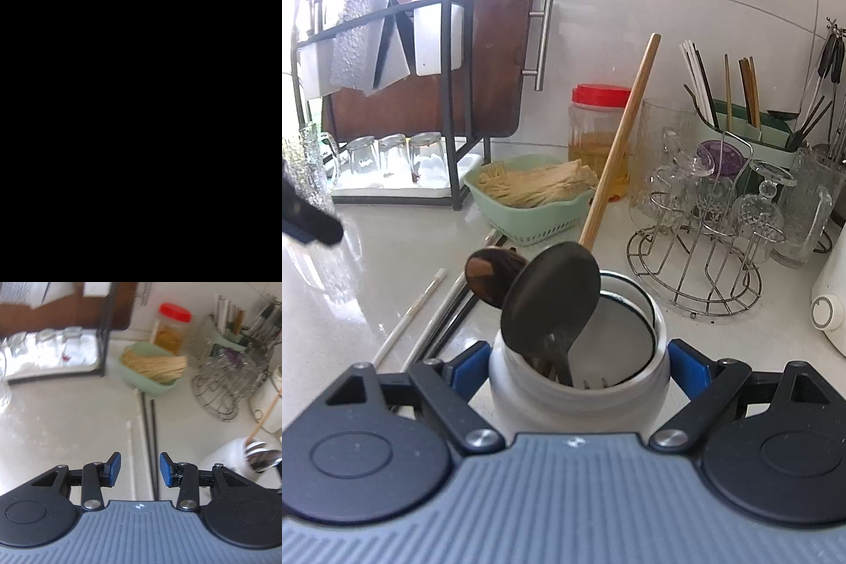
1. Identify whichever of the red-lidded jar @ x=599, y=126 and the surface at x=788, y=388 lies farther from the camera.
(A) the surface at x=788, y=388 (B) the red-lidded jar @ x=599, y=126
B
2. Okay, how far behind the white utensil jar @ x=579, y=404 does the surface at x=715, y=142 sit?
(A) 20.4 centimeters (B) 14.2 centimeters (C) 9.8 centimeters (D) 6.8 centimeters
A
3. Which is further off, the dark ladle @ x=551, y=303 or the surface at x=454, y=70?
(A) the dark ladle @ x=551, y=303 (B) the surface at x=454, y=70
B
